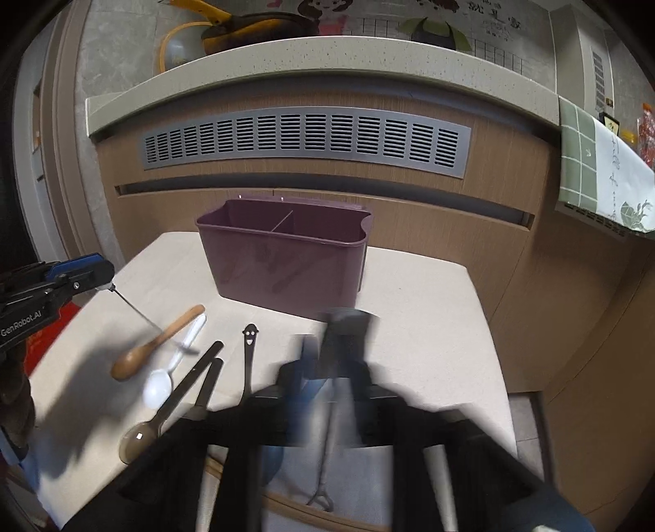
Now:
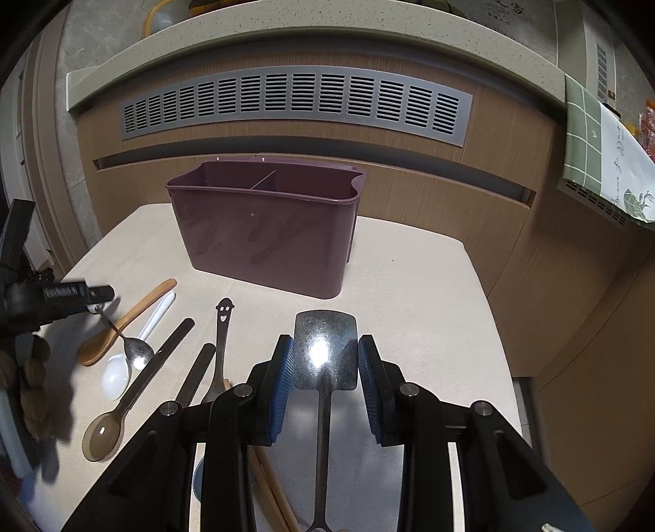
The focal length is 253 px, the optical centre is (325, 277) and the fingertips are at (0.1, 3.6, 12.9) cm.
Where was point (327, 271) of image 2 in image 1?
[340, 301]
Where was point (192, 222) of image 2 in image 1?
[218, 255]
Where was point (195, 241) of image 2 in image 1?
[221, 271]
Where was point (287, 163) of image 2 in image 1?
[303, 204]
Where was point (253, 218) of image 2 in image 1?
[273, 253]
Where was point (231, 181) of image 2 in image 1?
[253, 222]
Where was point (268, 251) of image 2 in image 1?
[287, 281]
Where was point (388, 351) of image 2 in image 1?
[393, 369]
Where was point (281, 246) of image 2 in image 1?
[300, 280]
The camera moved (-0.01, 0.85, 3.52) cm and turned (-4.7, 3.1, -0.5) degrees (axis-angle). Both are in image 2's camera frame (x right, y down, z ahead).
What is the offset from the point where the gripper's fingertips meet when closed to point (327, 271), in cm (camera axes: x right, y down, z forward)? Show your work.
Same point in image 1: (340, 301)
Lens distortion: small
With the camera's turn undone = (340, 301) rotated by (4.7, -3.1, 0.5) degrees = (326, 280)
Shift in y = 280 - 271 = 9 px, too small to triangulate
Depth: about 22.3 cm
Right of the camera = (x - centre x) * depth / focal length = (327 - 325) * 22.3 / 253 = 0.2 cm
Down from the camera = (y - centre y) * depth / focal length = (271 - 277) * 22.3 / 253 = -0.5 cm
From the fingertips = (right, down, depth) - fingertips = (0.2, -0.5, 22.3) - (0.1, 3.6, 12.9) = (0.1, -4.1, 9.4) cm
Between the fingers? no
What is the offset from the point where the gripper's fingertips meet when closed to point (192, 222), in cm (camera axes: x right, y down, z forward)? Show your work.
Same point in image 1: (218, 255)
Lens distortion: too large to triangulate
Depth: about 21.9 cm
Right of the camera: about -13.1 cm
Down from the camera: about -5.4 cm
From the fingertips = (right, down, depth) - fingertips = (-13.1, -5.4, 21.9) - (0.1, 3.6, 12.9) = (-13.2, -9.0, 9.0) cm
Between the fingers? no
